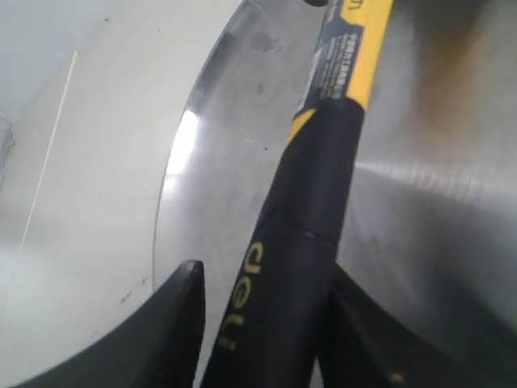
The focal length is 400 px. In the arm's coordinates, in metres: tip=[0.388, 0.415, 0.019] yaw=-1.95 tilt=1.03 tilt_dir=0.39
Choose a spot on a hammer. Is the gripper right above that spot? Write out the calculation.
Hammer: pixel (303, 227)
Going straight down, the gripper lands at: (351, 294)
Error right in the picture ≈ 0.032 m, ignoring height (the point only appears left of the landing spot because of the viewpoint)
Error up in the picture ≈ 0.013 m
Picture right, in the arm's axes = (cos(yaw), sin(yaw)) = (cos(-1.95), sin(-1.95)) = (-0.370, -0.929)
Picture up, in the arm's axes = (-sin(yaw), cos(yaw)) = (0.929, -0.370)
Move = error right × picture right + error up × picture up = 0.032 × (-0.370, -0.929) + 0.013 × (0.929, -0.370) = (0.000, -0.035) m
Target = tip + move = (0.388, 0.415) + (0.000, -0.035) = (0.388, 0.380) m
Distance to move = √(0.000² + (-0.035)²) = 0.035 m
Lined up (within 0.02 m)? 0.035 ≥ 0.02, so no
